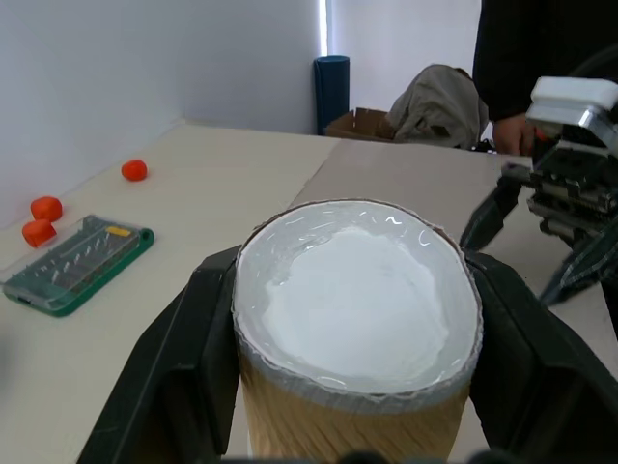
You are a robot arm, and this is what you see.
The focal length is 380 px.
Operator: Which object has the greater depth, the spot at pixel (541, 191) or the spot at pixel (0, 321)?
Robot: the spot at pixel (0, 321)
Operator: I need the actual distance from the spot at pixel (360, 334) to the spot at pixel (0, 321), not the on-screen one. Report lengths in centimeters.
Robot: 51.5 centimetres
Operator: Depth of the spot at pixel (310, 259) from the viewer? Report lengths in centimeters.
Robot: 8.5 centimetres
